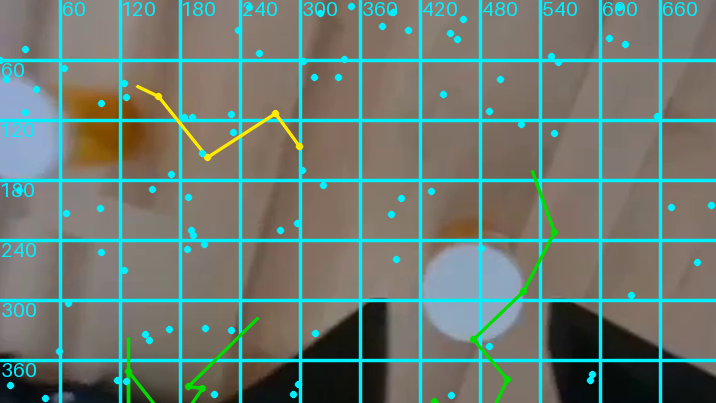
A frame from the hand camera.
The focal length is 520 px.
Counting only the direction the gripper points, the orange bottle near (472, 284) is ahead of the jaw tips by 0.106 m.
